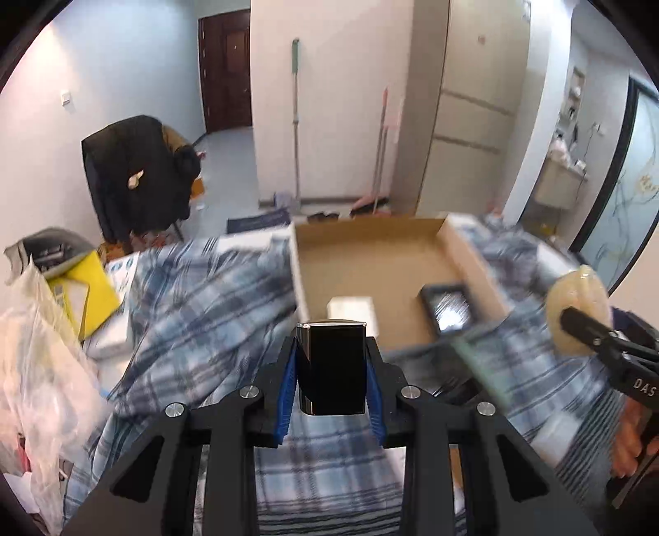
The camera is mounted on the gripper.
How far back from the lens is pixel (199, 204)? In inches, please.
Roughly 71.3 inches.

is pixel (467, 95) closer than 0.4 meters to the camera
no

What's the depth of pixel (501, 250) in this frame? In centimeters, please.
Around 36.1 centimeters.

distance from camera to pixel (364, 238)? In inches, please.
14.0 inches.

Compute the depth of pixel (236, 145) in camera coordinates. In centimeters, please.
Depth: 286.1 centimeters.

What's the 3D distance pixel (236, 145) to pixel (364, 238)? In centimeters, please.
Around 329.0 centimeters, point to point.

